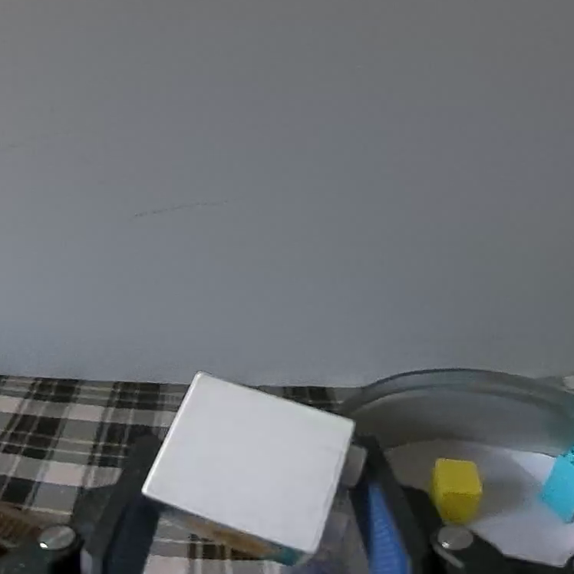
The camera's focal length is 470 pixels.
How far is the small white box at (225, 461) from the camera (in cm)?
9.7
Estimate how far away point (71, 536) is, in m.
0.074
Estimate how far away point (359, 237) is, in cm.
36.0
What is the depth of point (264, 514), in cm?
8.8
